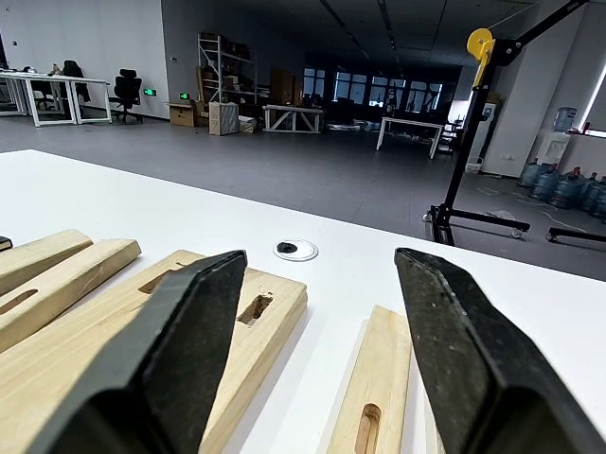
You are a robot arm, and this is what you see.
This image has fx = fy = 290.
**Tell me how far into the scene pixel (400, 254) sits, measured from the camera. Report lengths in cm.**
The depth is 9.8 cm.

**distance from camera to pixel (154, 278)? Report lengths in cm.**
It's roughly 24.9 cm from the lens.

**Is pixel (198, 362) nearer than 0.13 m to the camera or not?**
yes

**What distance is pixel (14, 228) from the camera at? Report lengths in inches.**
13.9 in.

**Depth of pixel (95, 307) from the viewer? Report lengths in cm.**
21.1 cm or so.

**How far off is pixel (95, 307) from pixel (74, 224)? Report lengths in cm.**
My estimate is 23.7 cm.

